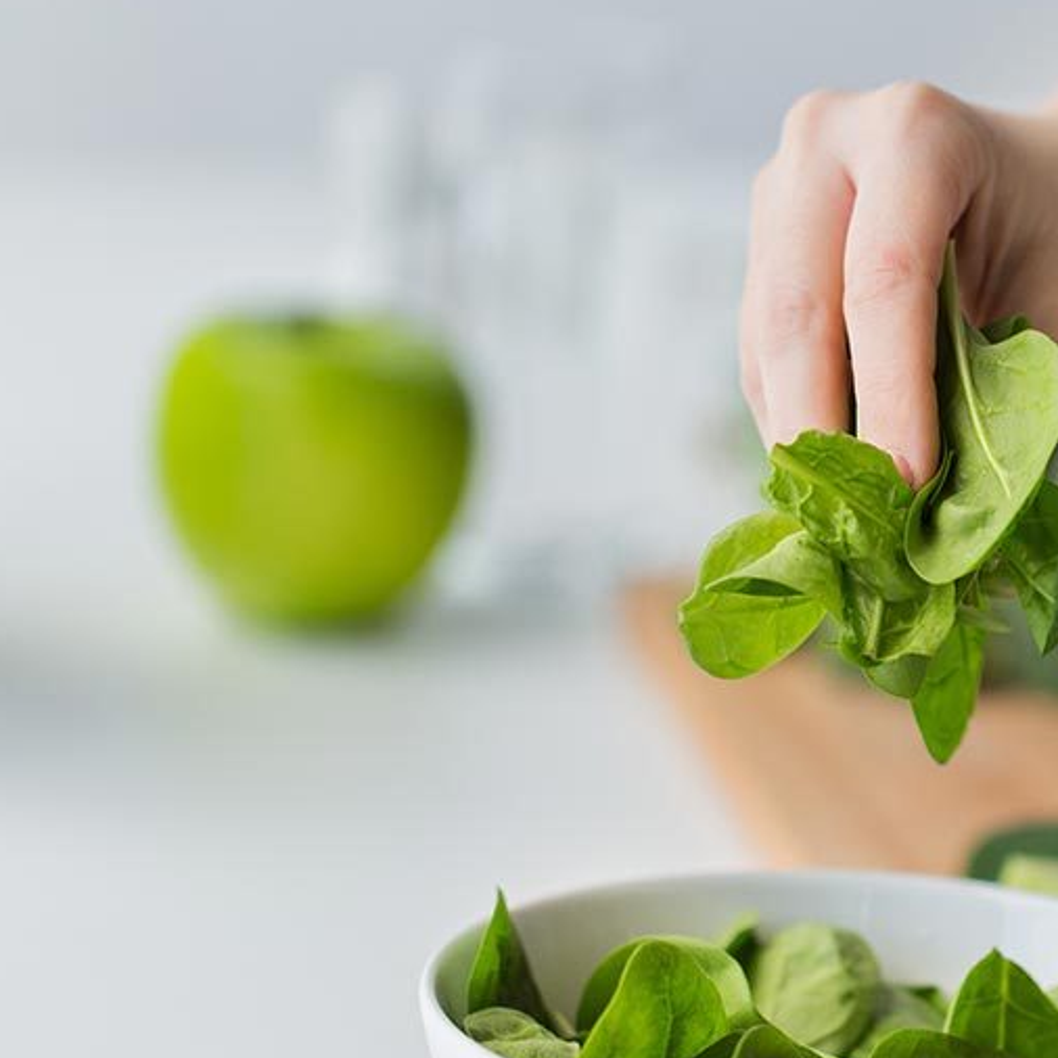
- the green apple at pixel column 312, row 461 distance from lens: 1035 mm
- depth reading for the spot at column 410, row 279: 1162 mm
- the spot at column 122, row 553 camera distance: 1125 mm
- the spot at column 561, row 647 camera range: 1071 mm
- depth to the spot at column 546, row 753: 982 mm
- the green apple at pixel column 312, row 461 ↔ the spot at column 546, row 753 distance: 111 mm
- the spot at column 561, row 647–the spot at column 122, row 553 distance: 140 mm
